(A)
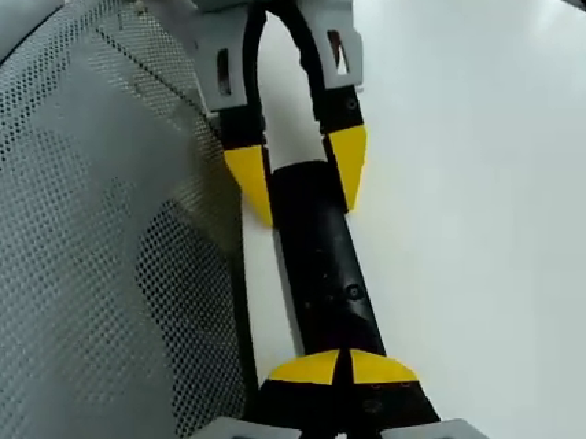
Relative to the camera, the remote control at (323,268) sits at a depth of 14.8 centimeters.
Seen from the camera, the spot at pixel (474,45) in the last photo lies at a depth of 25.2 centimeters.
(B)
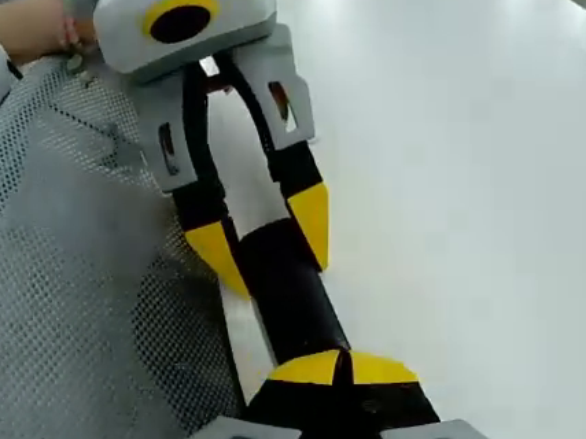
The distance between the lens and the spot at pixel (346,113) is 22.8 centimeters.
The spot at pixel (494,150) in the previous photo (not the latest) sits 18.1 centimeters from the camera.
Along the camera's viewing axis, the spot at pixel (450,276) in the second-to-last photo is 14.7 centimeters out.
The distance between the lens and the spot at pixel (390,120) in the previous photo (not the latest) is 20.5 centimeters.
